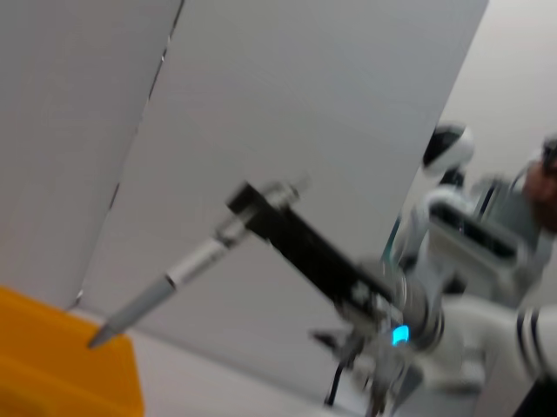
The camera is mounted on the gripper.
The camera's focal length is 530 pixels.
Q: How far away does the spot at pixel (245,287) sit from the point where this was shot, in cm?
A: The depth is 77.6 cm.
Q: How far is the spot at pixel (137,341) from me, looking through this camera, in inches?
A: The camera is 29.9 in from the spot at pixel (137,341).
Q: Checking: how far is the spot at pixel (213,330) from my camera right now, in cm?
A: It's roughly 78.8 cm from the lens.
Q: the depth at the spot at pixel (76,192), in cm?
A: About 67.7 cm from the camera.
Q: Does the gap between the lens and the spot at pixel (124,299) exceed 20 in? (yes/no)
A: Yes
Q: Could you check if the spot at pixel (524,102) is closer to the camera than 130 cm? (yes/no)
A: No
